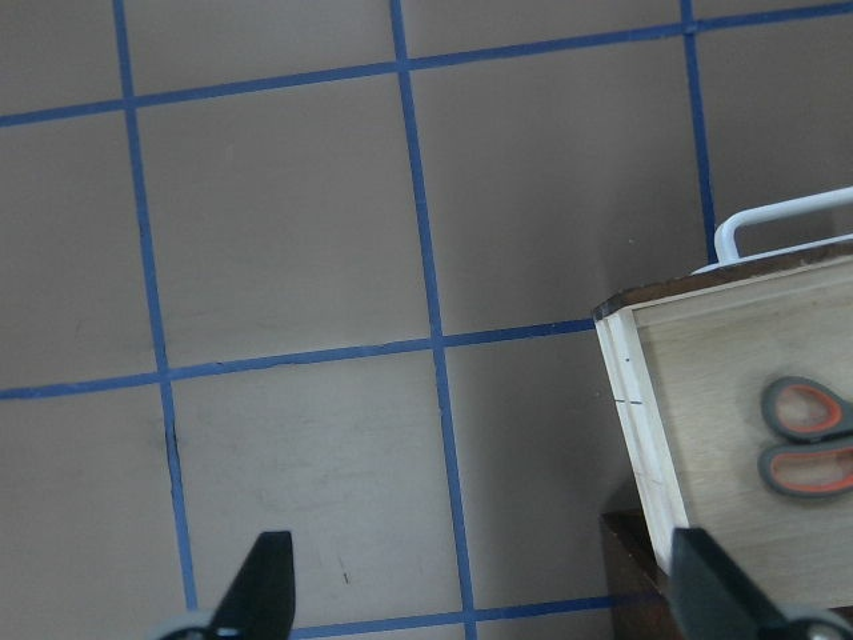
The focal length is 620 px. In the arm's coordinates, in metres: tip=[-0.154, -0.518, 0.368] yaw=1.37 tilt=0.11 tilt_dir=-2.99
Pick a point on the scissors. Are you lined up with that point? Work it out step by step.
Scissors: at (807, 467)
Where the gripper would land: (462, 387)
Error right in the image ≈ 0.225 m
Error up in the image ≈ -0.041 m
Image right, in the arm's axes = (cos(yaw), sin(yaw)) = (cos(1.37), sin(1.37)) = (0.199, 0.980)
Image up, in the arm's axes = (-sin(yaw), cos(yaw)) = (-0.980, 0.199)
Move = error right × image right + error up × image up = 0.225 × (0.199, 0.980) + (-0.041) × (-0.980, 0.199) = (0.085, 0.212) m
Goal = tip + move = (-0.154, -0.518) + (0.085, 0.212) = (-0.069, -0.306) m
Distance to move = √(0.085² + 0.212²) = 0.228 m
Lined up (within 0.02 m)? 0.228 ≥ 0.02, so no
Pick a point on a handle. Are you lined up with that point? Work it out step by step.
Handle: at (771, 210)
Where the gripper would land: (462, 387)
Error right in the image ≈ 0.196 m
Error up in the image ≈ 0.127 m
Image right, in the arm's axes = (cos(yaw), sin(yaw)) = (cos(1.37), sin(1.37)) = (0.199, 0.980)
Image up, in the arm's axes = (-sin(yaw), cos(yaw)) = (-0.980, 0.199)
Move = error right × image right + error up × image up = 0.196 × (0.199, 0.980) + 0.127 × (-0.980, 0.199) = (-0.085, 0.217) m
Goal = tip + move = (-0.154, -0.518) + (-0.085, 0.217) = (-0.239, -0.301) m
Distance to move = √((-0.085)² + 0.217²) = 0.233 m
Lined up (within 0.02 m)? 0.233 ≥ 0.02, so no
